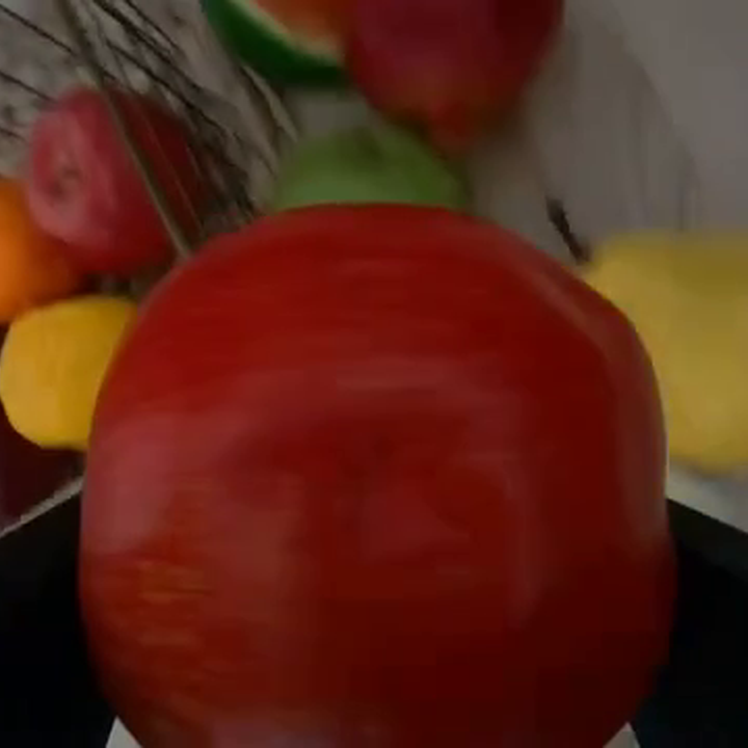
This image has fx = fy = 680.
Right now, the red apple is 4.8 cm from the gripper tips.
